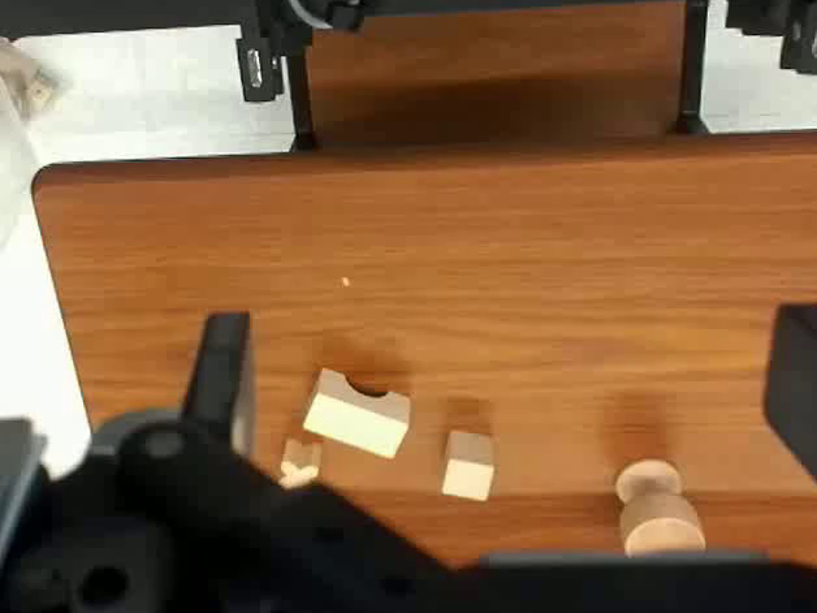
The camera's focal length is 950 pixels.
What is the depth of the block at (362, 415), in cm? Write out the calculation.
True size ≈ 6.2 cm
Opposite edges: (312, 398), (406, 430)
Size in pixels = √((406 - 312)² + (430 - 398)²) = 99 px
Depth = focal length × true size / size in pixels = 950 × 6.2 / 99 = 59.5 cm
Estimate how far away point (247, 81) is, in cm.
53.8
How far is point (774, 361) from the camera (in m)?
0.16
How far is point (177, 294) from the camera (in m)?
0.61
